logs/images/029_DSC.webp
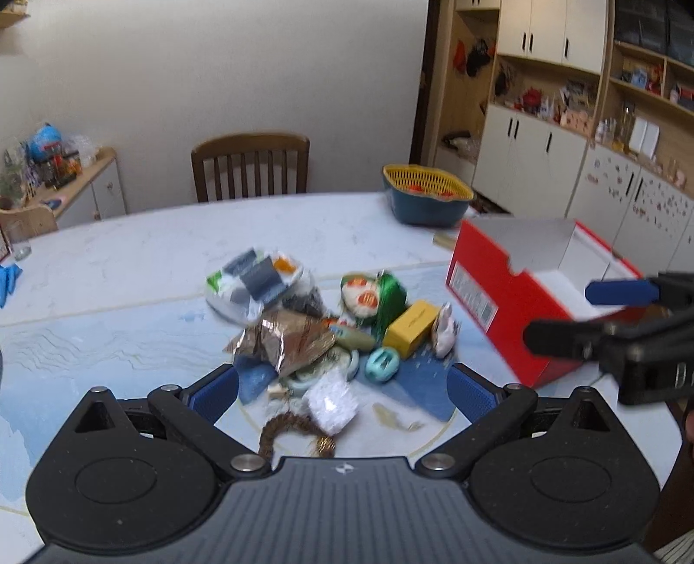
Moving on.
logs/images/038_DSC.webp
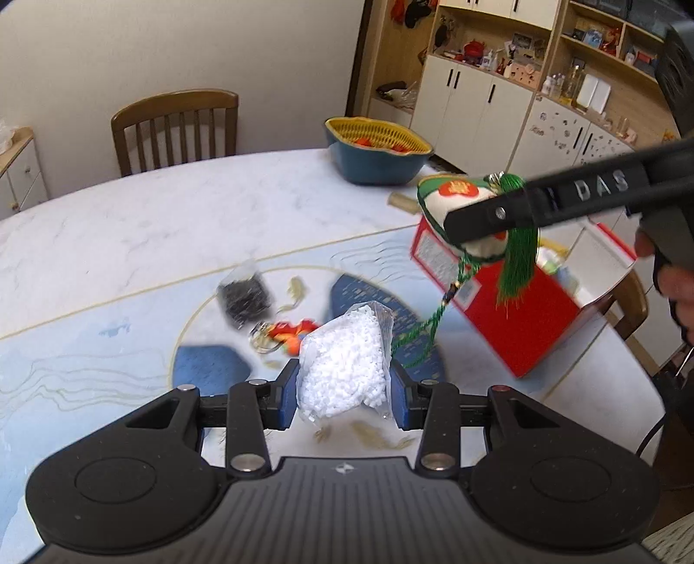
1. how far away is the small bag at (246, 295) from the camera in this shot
279 mm
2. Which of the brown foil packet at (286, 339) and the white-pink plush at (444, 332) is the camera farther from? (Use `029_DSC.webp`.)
The white-pink plush
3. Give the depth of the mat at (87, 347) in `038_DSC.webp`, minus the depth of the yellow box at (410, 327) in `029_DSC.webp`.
-107 mm
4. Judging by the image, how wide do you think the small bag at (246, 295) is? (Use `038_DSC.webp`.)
49 mm
